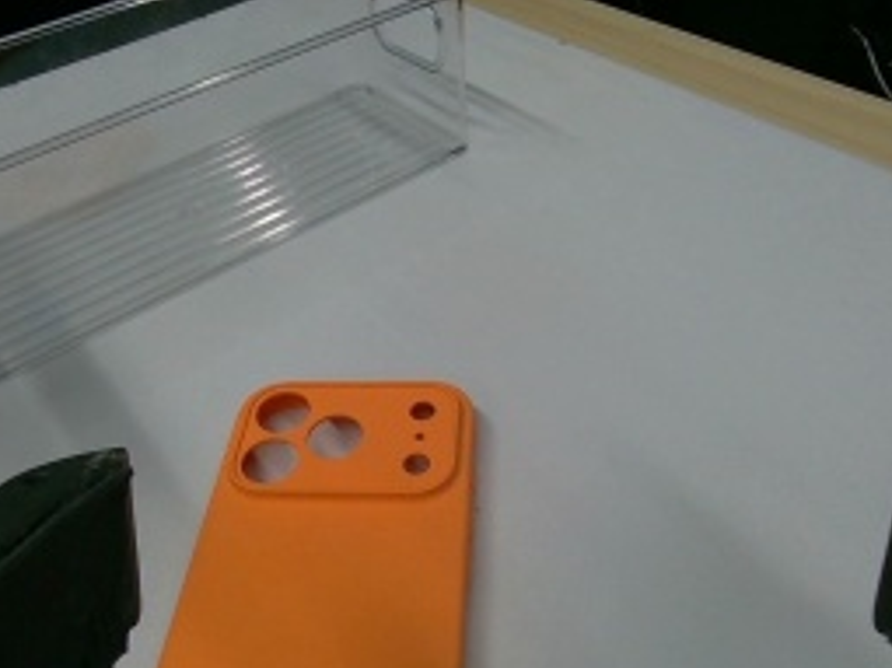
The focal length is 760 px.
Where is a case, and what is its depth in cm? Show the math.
Position in the image: (320, 575)
Edge pixels: (178, 603), (468, 619)
Size in pixels = sqrt((468 - 178)**2 + (619 - 603)**2) = 290 px
Real size ~ 7.6 cm
Distance = focal length * real size / size in pixels = 760 * 7.6 / 290 = 19.9 cm
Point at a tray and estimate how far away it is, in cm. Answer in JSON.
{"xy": [162, 208], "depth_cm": 34.3}
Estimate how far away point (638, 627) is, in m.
0.195
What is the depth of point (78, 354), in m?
0.285
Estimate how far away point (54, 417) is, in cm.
26.4
